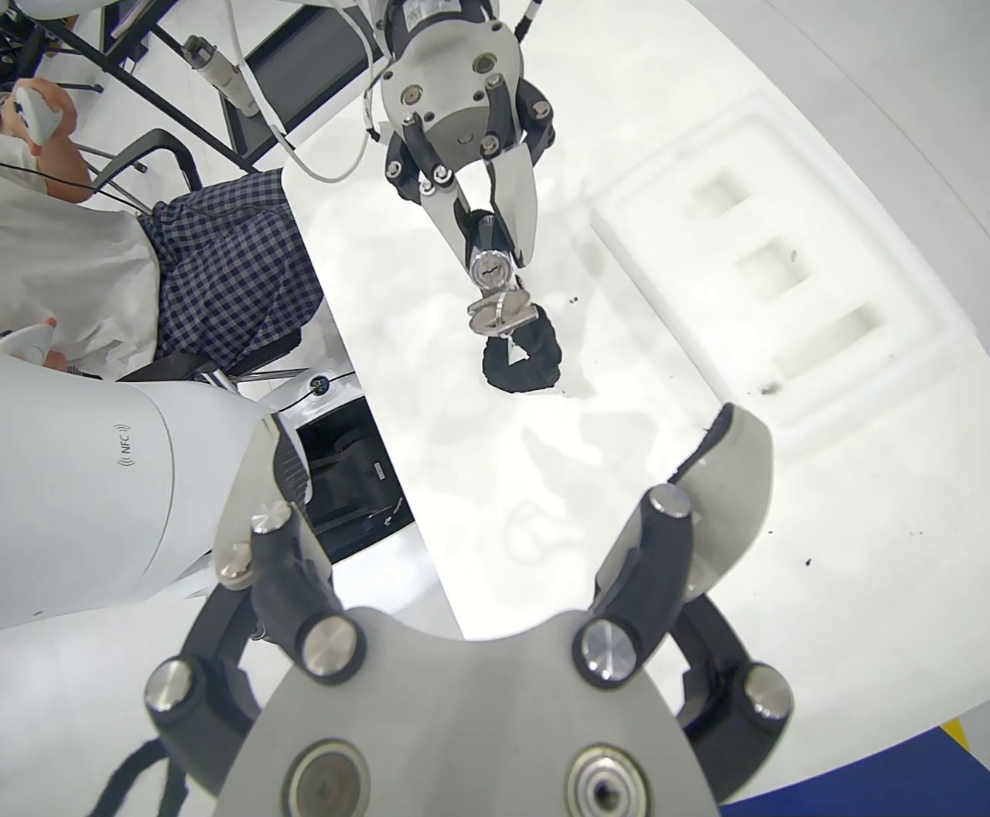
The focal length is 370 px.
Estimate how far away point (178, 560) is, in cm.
33.0
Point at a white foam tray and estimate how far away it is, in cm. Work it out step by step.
Pixel: (775, 268)
Edges: (679, 139), (879, 405)
Size in pixels = sqrt((879 - 679)^2 + (405 - 139)^2) = 333 px
True size: about 33.4 cm
Distance from the camera = focal length * true size / size in pixels = 370 * 33.4 / 333 = 37.1 cm
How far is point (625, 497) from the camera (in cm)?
39.0
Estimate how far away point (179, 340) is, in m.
0.659
